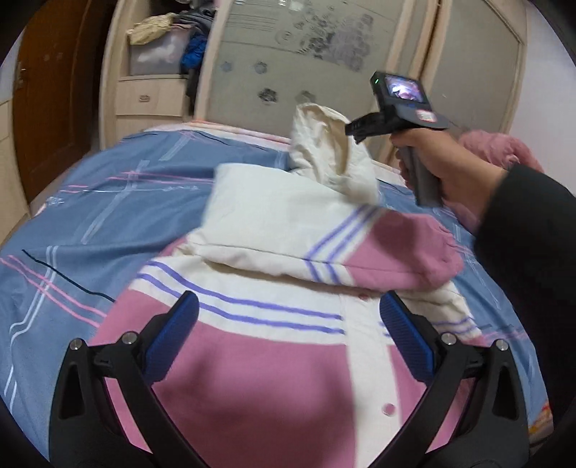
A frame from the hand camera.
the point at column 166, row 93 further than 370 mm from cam Yes.
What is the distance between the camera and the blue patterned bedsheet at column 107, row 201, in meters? Roughly 0.299 m.
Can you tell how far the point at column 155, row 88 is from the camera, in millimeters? Roughly 768 mm.
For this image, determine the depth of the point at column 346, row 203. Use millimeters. Roughly 380 mm.
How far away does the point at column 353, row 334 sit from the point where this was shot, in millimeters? Roughly 231 mm.
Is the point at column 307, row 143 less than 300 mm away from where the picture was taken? No.
